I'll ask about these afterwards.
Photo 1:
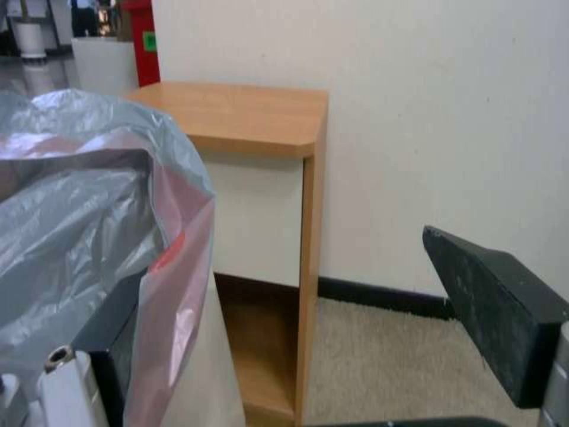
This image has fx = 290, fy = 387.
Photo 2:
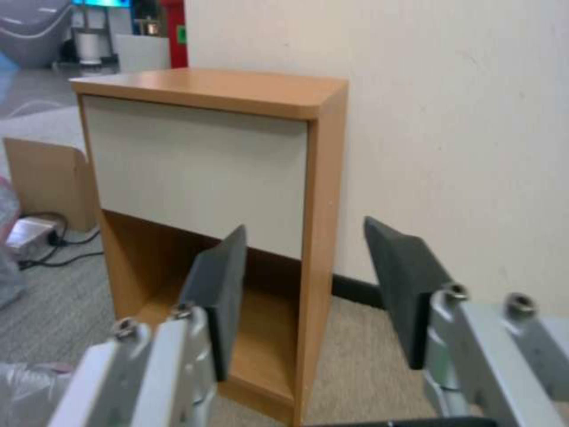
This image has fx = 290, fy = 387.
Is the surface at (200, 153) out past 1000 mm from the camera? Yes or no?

no

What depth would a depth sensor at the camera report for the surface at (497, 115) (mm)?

612

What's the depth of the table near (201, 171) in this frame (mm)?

433

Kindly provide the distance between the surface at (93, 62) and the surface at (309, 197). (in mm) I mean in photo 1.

954

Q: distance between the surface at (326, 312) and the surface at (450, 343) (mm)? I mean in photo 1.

330

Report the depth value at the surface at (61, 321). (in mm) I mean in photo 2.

697

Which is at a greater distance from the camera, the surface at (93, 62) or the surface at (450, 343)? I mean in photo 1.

surface at (93, 62)

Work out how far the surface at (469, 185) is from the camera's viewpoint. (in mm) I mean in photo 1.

705

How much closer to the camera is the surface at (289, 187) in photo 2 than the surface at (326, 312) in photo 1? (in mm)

421

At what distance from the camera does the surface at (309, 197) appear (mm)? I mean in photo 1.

389

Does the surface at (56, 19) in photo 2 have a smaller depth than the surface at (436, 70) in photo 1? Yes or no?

no

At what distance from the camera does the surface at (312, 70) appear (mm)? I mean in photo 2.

684

